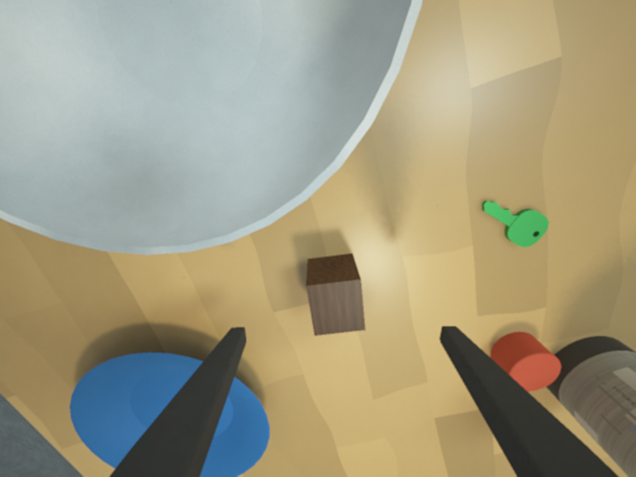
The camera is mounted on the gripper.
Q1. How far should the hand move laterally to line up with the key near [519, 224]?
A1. right: 11.2 centimetres

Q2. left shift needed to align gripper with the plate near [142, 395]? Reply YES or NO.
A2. YES

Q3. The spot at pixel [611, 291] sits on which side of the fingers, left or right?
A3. right

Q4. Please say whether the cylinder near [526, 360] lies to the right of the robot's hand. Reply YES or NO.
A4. YES

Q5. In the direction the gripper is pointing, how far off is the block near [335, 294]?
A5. 2.3 centimetres

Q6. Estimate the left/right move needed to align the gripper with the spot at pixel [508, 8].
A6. right: 8.0 centimetres

